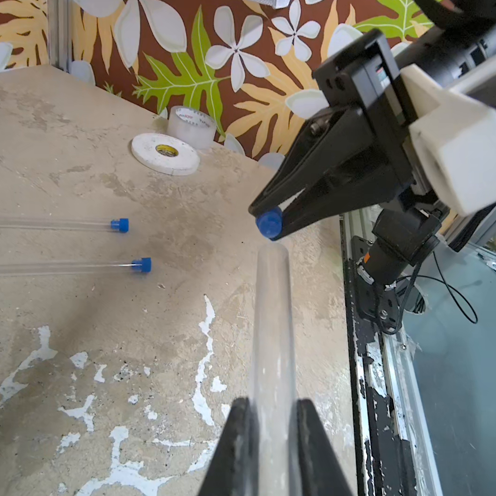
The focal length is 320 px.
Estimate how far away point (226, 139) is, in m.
0.784
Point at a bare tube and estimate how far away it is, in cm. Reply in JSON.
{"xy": [272, 398], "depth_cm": 8.9}
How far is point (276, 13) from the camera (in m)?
0.627
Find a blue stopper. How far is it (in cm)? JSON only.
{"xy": [269, 223], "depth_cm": 18.5}
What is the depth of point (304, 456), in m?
0.071
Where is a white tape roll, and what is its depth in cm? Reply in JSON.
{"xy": [163, 153], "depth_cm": 58.2}
